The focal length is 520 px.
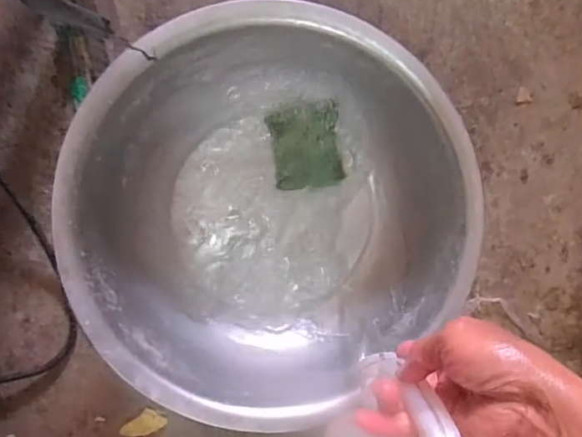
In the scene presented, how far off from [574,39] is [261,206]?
0.41 metres

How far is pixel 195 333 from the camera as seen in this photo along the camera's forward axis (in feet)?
1.84

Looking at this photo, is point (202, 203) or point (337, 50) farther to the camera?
point (202, 203)

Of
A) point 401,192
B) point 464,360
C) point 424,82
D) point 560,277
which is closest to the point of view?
point 464,360

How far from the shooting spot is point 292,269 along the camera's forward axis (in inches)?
23.23

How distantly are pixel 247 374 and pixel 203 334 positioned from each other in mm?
70

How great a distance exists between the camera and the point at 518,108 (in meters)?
0.60

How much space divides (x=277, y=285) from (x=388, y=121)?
0.708ft

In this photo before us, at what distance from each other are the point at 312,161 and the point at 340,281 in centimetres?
14.2

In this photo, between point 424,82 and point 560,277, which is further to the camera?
point 560,277

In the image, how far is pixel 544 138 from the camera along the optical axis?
0.61m

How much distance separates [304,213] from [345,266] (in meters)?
0.08

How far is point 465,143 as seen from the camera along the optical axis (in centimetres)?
48.3

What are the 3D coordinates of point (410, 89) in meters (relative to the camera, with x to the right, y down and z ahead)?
(0.112, -0.120, 0.486)

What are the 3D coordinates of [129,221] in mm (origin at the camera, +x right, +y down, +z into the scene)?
(-165, 3, 542)

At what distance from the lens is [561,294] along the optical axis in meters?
0.63

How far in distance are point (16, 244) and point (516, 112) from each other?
578 millimetres

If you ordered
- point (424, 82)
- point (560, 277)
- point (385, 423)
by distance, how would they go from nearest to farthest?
point (385, 423), point (424, 82), point (560, 277)

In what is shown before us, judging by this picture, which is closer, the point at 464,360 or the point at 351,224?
the point at 464,360

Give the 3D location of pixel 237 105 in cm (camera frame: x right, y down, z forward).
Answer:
(-5.6, -12.1, 56.6)

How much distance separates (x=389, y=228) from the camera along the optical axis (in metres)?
0.59

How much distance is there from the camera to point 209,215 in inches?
22.90

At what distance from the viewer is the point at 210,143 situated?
572 millimetres
